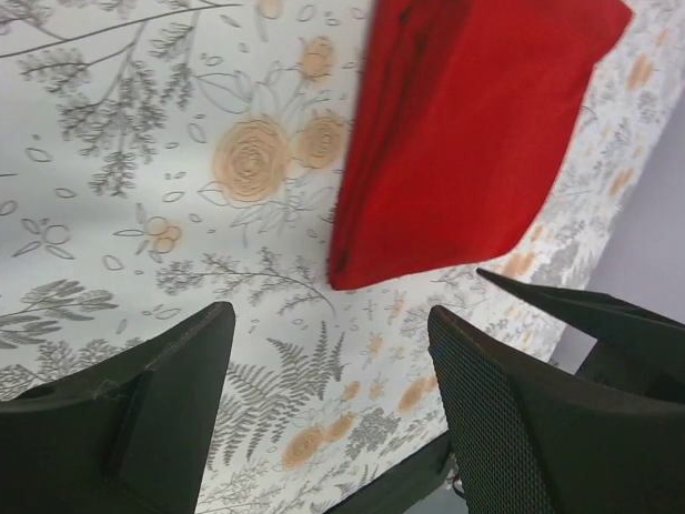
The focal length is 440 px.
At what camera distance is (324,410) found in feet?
1.106

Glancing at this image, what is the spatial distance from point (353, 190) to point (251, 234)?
0.063 m

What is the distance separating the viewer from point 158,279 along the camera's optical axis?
0.625 ft

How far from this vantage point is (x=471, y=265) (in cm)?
40.6

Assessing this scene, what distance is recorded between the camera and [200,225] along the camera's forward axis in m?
0.194

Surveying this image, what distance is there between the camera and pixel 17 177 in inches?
5.48

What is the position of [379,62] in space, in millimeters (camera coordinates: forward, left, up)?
(217, -18, 97)

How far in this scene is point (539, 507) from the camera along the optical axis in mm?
73

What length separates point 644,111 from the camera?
0.571 metres

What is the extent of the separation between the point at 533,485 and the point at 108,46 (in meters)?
0.169

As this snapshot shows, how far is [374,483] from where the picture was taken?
1.573 feet

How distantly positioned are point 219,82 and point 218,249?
0.075m

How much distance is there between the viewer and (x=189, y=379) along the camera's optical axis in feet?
0.347

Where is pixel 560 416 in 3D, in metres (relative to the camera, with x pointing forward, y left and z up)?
(0.064, -0.032, -0.023)

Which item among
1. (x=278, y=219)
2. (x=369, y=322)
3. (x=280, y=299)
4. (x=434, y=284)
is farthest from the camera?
(x=434, y=284)

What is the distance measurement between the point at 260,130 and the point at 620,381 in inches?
8.07

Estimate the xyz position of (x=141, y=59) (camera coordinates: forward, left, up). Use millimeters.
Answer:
(150, 70, 69)

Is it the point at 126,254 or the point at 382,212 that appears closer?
the point at 126,254

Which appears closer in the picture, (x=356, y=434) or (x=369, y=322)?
(x=369, y=322)

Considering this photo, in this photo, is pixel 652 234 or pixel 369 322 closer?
pixel 369 322

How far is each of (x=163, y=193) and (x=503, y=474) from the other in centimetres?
15.5

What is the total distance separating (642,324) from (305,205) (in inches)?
6.36

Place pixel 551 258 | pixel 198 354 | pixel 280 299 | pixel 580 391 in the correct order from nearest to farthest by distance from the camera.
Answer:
pixel 580 391
pixel 198 354
pixel 280 299
pixel 551 258
